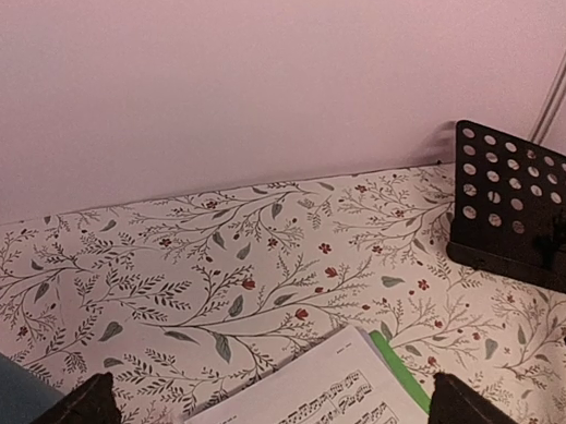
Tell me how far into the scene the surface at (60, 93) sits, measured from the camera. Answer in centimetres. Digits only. 37.6
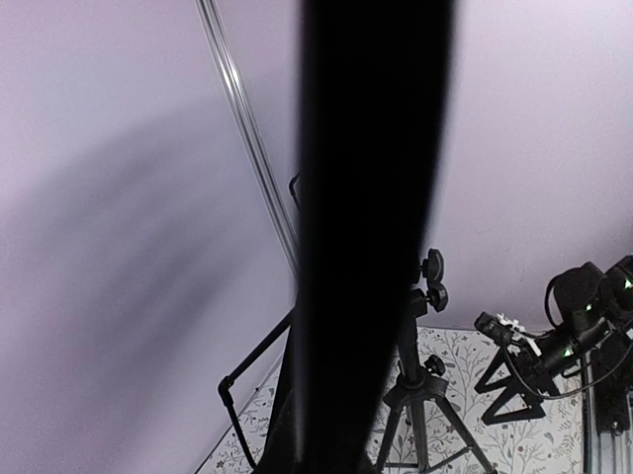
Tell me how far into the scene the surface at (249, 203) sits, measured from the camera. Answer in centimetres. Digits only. 77.0
